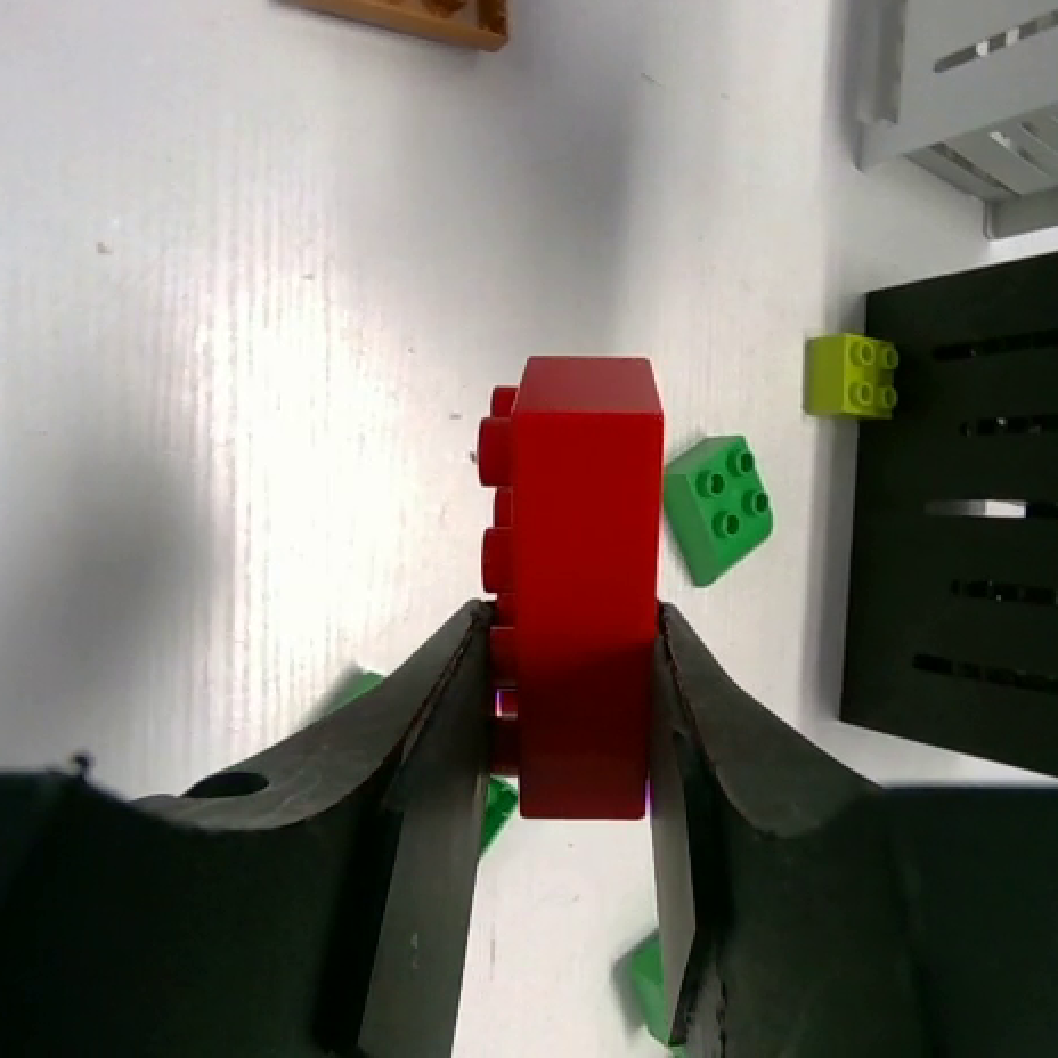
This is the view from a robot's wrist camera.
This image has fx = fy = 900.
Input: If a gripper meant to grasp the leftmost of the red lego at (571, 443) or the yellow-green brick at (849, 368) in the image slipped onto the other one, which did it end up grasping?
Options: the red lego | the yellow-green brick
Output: the yellow-green brick
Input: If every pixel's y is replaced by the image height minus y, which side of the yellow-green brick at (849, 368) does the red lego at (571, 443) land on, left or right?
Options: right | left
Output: left
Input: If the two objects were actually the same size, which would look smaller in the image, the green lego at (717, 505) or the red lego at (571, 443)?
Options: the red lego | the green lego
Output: the green lego
